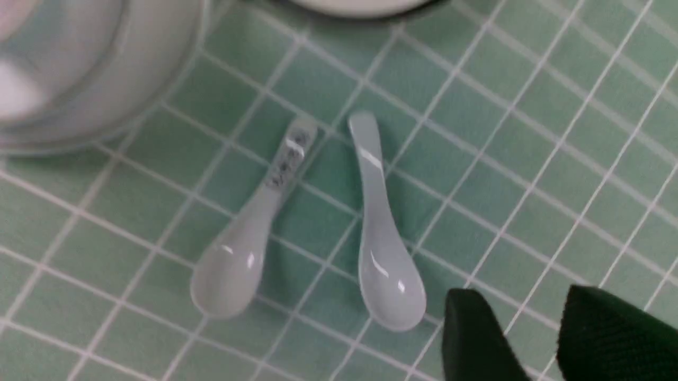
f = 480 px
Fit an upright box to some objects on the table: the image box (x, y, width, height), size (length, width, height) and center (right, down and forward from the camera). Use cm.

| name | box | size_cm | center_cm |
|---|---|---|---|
| white ceramic spoon | [191, 119, 126, 199] | [12.5, 3.6, 2.6] | [-4.4, 1.6, 28.9] |
| white ceramic spoon | [349, 112, 77, 219] | [13.3, 3.6, 3.2] | [2.2, 1.9, 30.0] |

